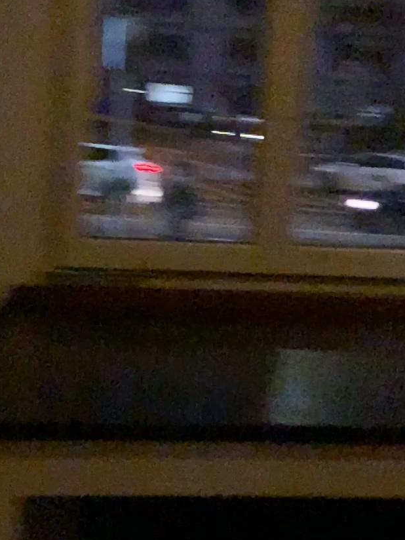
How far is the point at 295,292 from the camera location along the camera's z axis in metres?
2.75

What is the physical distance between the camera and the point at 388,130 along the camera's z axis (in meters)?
2.78

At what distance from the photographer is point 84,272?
8.67 feet

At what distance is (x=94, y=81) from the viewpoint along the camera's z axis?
103 inches

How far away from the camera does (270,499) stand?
1.91m

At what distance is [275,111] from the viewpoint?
2.68m

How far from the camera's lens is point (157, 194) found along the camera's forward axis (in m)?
2.67

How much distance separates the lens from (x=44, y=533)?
196 cm

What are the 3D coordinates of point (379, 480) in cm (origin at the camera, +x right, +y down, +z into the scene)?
(31, 36, 182)

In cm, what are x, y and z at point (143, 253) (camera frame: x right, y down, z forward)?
(-15, -4, 268)

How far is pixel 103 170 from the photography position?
264 centimetres
